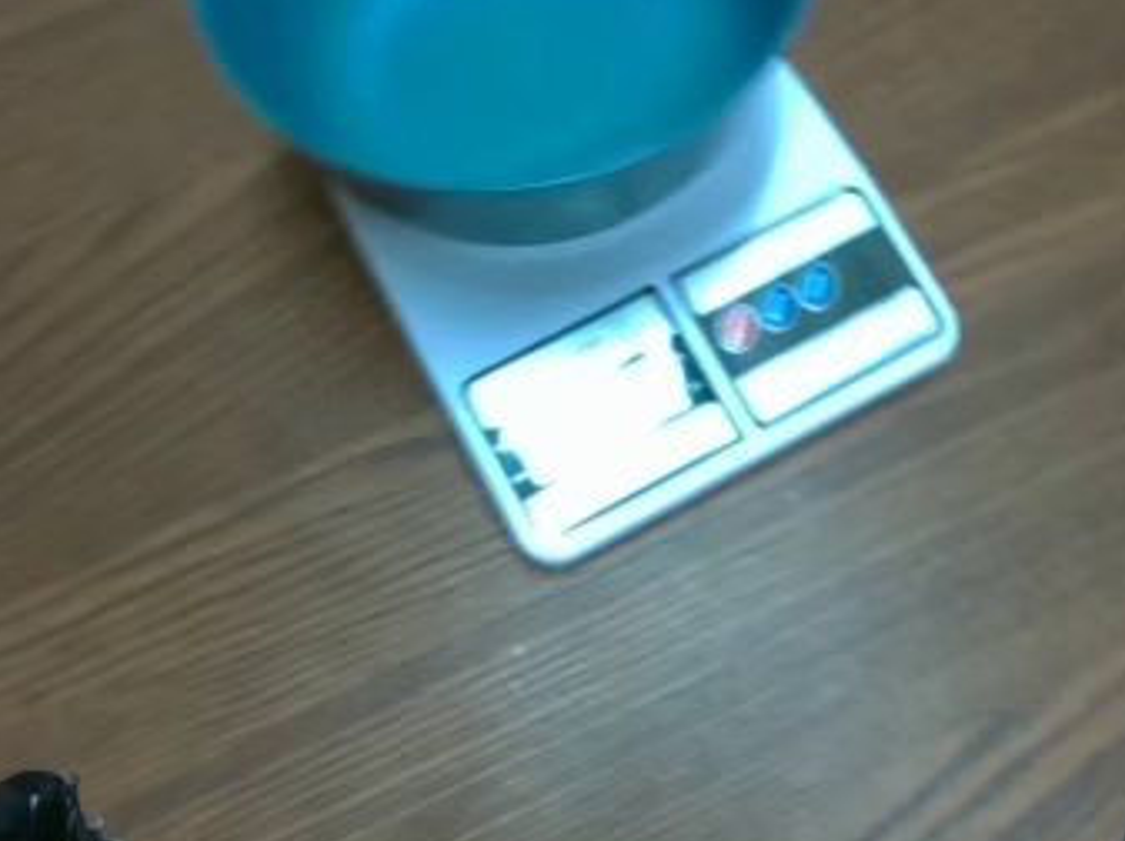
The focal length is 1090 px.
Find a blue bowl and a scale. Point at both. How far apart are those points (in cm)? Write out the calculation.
Blue bowl: pixel (499, 18), depth: about 34.7 cm
Scale: pixel (655, 348), depth: about 33.2 cm
Offset in the image plane: about 11.8 cm
Depth offset = 34.7 - 33.2 = 1.5 cm
Total distance = sqrt(offset in the image plane^2 + depth offset^2) = sqrt(11.8^2 + 1.5^2) = 11.9 cm
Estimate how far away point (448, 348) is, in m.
0.332
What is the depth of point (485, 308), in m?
0.336
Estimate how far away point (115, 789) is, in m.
0.317
